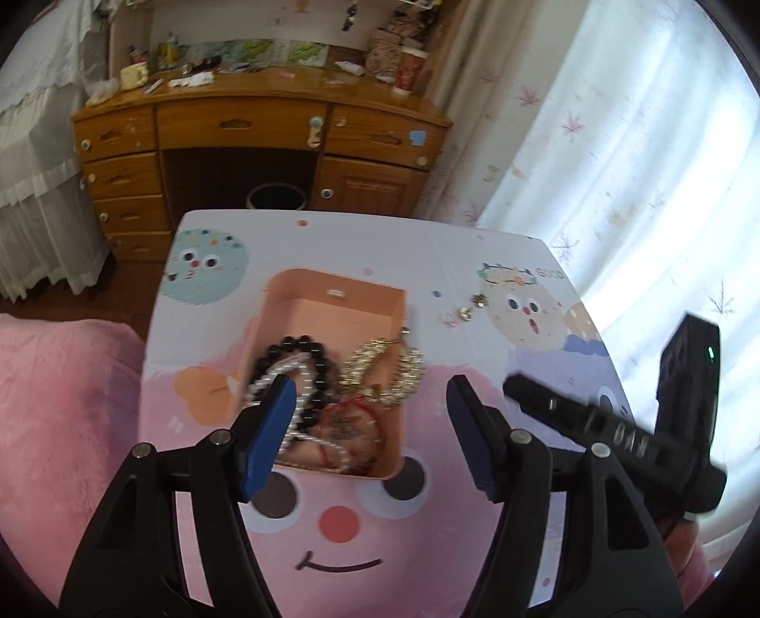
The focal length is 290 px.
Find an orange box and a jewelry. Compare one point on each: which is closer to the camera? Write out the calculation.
Orange box: pixel (341, 312), depth ≈ 31.5 cm
Jewelry: pixel (410, 368), depth ≈ 23.4 cm
Compare the depths: 23.4 < 31.5
Closer: jewelry
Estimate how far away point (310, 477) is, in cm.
20.8
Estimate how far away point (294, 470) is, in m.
0.208
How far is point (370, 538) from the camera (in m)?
0.185
